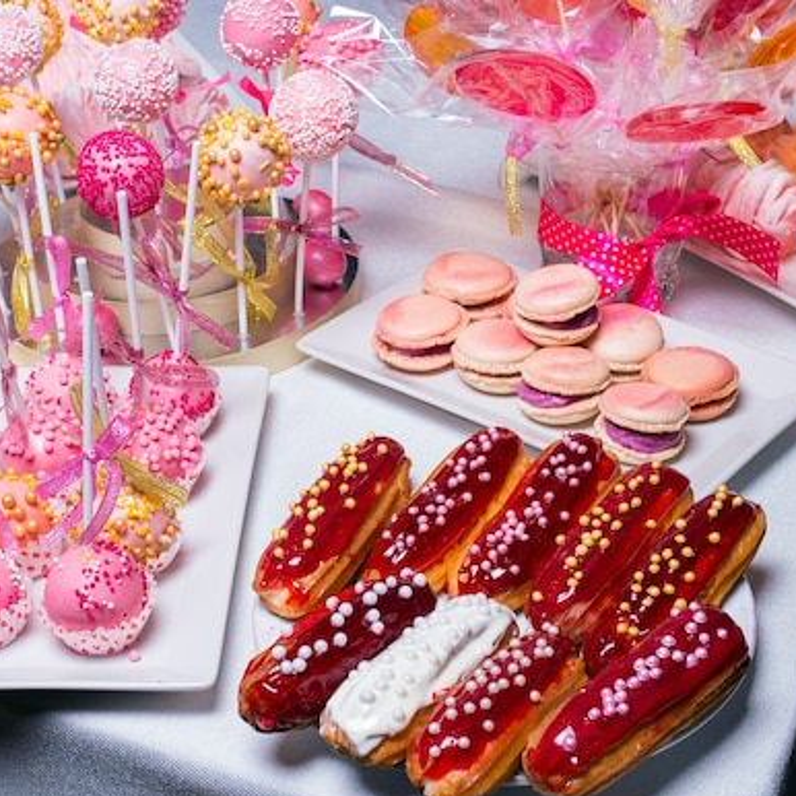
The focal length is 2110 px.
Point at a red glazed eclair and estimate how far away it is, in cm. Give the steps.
Location: (638, 704)
Opposite edges: (533, 786), (737, 625)
Size in pixels = √((737 − 533)² + (786 − 625)²) = 260 px
Actual size ≈ 11.1 cm
Distance = focal length × actual size / size in pixels = 2110 × 11.1 / 260 = 90.1 cm
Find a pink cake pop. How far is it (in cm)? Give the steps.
Location: (97, 599)
Opposite edges: (67, 644), (128, 553)
Size in pixels = √((128 − 67)² + (644 − 553)²) = 110 px
Actual size ≈ 5.0 cm
Distance = focal length × actual size / size in pixels = 2110 × 5.0 / 110 = 95.9 cm
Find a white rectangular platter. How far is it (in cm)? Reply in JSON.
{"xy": [163, 636], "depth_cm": 99.1}
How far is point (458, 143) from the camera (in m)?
1.44
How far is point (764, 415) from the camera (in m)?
1.11
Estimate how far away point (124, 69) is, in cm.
108.0
